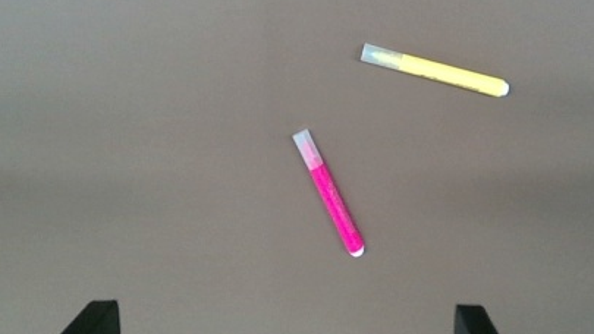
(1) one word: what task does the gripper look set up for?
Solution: Grasping
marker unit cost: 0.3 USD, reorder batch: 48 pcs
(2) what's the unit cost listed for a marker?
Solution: 0.3 USD
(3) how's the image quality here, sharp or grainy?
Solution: It's low resolution and a bit grainy, but the main objects are still clear.
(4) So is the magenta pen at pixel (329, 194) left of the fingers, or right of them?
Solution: right
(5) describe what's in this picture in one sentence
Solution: A pink marker and a yellow marker with clear caps lie apart on a plain grey-brown surface, with two dark gripper tips at the bottom edge.
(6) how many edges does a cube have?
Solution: 12 edges
